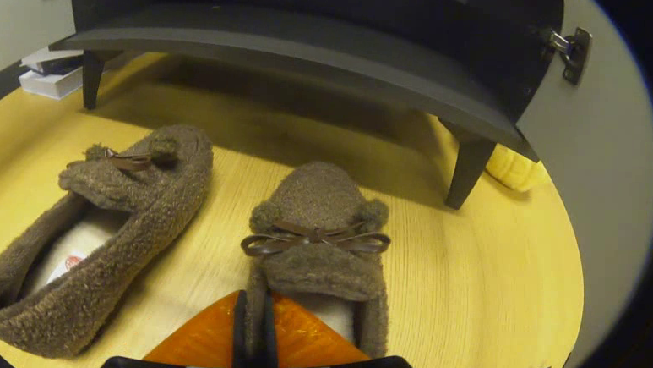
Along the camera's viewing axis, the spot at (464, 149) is 0.25 meters out.
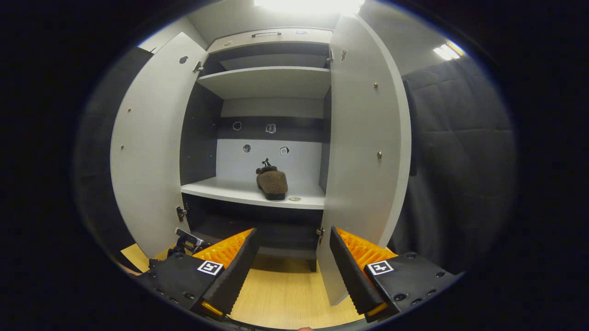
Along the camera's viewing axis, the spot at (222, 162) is 0.64 meters out.
